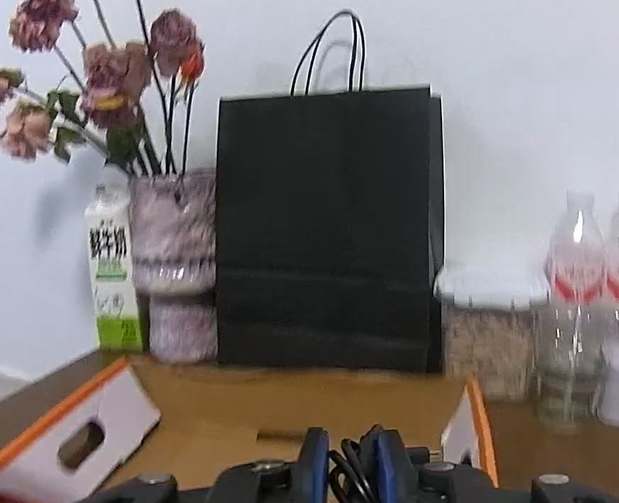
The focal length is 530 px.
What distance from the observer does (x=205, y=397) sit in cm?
48.2

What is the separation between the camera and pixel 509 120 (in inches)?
22.55

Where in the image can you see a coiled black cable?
(356,496)

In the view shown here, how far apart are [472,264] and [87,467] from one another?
0.475m

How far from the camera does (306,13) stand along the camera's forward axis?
25.18 inches

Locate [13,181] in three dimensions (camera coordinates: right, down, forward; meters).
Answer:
(-0.567, -0.148, 0.899)

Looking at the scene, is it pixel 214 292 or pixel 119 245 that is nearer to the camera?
pixel 214 292

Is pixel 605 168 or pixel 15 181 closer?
pixel 605 168

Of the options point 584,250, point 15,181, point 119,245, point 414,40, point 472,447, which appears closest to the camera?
point 472,447

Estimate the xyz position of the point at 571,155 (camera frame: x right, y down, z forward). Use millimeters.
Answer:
(298, -118, 551)

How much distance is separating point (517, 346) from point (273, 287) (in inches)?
10.79

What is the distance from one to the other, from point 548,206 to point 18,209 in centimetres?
90.0

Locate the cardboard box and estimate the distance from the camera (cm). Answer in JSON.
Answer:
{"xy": [224, 408], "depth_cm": 48.0}

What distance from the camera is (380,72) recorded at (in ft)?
2.034

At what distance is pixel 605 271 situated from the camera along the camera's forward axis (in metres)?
0.513

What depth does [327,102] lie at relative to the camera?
0.547m

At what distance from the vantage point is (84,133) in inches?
24.73

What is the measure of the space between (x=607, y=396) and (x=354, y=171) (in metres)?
0.345

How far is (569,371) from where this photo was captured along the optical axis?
1.544 ft
